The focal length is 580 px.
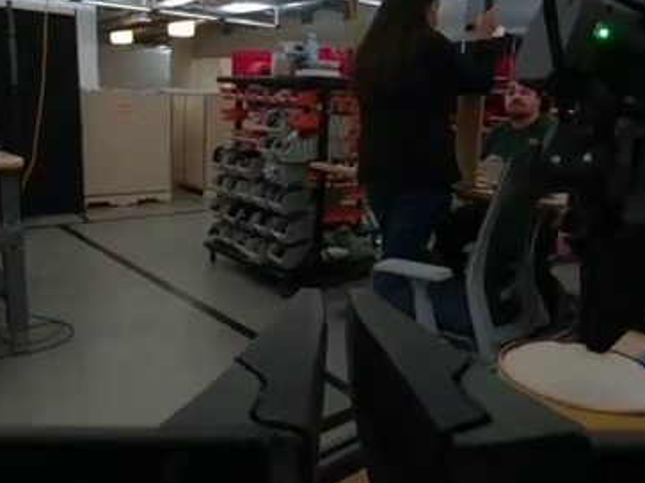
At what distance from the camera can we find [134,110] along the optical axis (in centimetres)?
539.0

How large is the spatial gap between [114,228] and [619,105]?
5017mm

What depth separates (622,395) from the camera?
329mm

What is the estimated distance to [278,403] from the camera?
6.3 cm

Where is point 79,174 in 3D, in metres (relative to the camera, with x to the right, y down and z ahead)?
(-2.203, -0.602, 5.059)

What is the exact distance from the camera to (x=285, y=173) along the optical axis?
3.467m

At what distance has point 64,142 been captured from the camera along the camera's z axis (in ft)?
16.102

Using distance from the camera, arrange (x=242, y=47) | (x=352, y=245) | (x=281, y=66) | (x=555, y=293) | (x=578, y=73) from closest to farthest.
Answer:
1. (x=578, y=73)
2. (x=555, y=293)
3. (x=281, y=66)
4. (x=352, y=245)
5. (x=242, y=47)

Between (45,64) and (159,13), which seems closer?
(45,64)

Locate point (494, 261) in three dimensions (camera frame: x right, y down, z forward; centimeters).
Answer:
(58.5, 6.8, 200.0)

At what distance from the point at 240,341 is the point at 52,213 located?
301.6 cm

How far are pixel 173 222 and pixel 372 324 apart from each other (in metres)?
5.281

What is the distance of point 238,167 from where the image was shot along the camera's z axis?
375.2 cm

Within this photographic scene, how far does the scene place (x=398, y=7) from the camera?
1.949 metres

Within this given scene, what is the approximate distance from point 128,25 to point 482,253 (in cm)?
485.0

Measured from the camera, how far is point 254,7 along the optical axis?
5496mm

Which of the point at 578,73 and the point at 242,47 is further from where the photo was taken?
the point at 242,47

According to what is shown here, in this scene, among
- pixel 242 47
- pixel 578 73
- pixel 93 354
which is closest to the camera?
pixel 578 73

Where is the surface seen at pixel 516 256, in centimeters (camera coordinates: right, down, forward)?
(69.6, 5.3, 211.8)

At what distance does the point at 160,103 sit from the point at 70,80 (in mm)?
937

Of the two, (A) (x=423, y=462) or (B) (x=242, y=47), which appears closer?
(A) (x=423, y=462)

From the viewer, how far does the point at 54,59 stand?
15.484 ft

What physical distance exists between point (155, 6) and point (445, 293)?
15.414 ft
